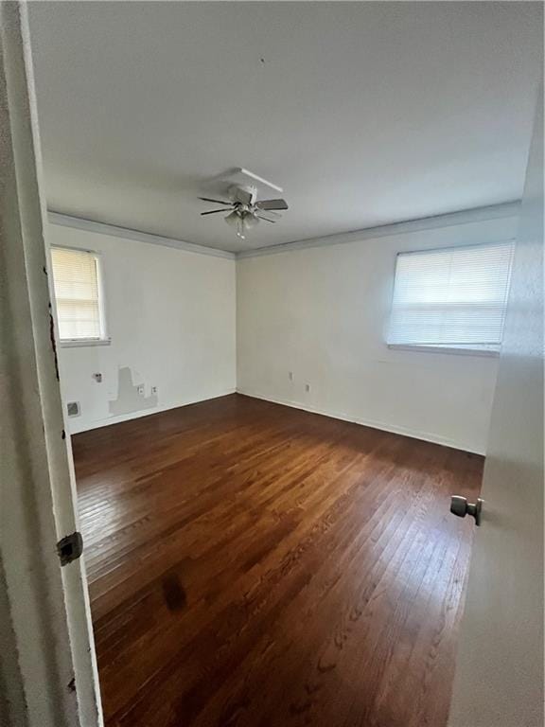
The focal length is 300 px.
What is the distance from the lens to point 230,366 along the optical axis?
5.30m

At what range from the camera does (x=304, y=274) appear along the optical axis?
4.30 metres

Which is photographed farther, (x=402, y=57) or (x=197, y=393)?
(x=197, y=393)

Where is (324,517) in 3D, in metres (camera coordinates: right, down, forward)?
(0.36, 1.07, 2.11)

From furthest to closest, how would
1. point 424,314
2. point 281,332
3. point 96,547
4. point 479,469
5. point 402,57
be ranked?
point 281,332
point 424,314
point 479,469
point 96,547
point 402,57

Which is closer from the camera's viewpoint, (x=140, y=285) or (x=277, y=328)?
(x=140, y=285)

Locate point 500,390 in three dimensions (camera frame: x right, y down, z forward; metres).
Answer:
(0.63, 0.07, 0.84)

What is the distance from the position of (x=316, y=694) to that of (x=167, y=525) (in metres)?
1.24

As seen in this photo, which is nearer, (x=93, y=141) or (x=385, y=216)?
(x=93, y=141)

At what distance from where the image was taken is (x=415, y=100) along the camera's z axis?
1461mm

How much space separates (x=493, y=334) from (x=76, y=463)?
4.22 metres

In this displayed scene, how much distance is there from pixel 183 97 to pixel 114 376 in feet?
10.4

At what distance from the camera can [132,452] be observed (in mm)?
3072

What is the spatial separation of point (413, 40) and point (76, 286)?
3524mm

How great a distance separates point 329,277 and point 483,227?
171 cm

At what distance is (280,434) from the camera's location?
3580 millimetres

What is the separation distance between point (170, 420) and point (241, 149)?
3176mm

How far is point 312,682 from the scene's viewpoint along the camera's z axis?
1171 millimetres

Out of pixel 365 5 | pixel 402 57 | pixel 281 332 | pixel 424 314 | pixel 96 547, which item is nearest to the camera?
pixel 365 5

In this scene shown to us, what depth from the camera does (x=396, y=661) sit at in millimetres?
1255

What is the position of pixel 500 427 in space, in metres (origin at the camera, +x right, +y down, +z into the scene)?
(0.58, 0.16, 0.77)

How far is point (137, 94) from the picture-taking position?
1.43 metres

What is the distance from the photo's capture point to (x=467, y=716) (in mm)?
653
